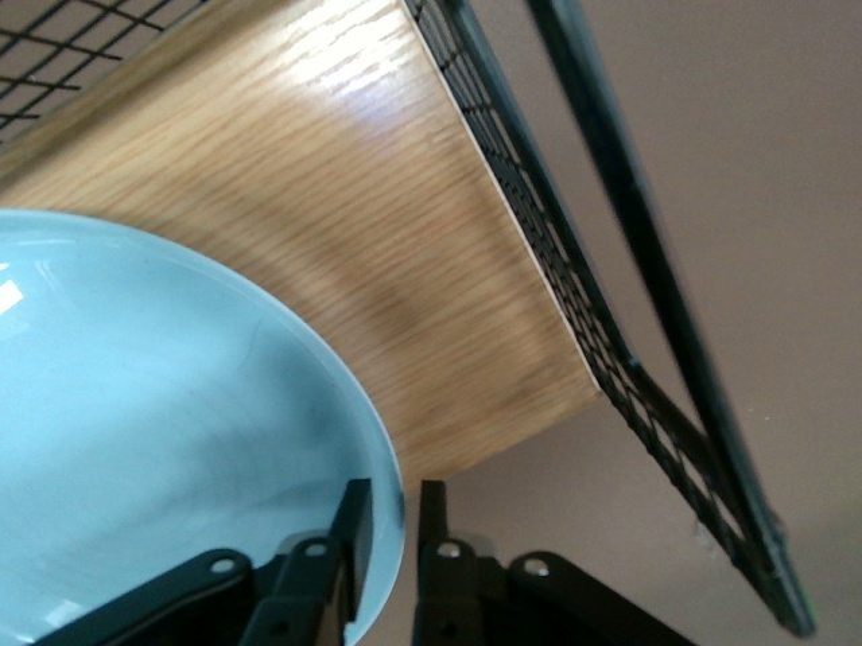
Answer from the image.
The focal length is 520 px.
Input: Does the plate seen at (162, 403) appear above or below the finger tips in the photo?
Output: Above
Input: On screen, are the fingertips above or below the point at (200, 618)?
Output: Above
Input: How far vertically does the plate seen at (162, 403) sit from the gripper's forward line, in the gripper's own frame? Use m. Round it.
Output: Up: 0.04 m
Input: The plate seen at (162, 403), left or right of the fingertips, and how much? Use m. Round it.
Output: Left: 0.07 m
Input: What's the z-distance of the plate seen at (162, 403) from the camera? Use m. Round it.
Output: 0.16 m
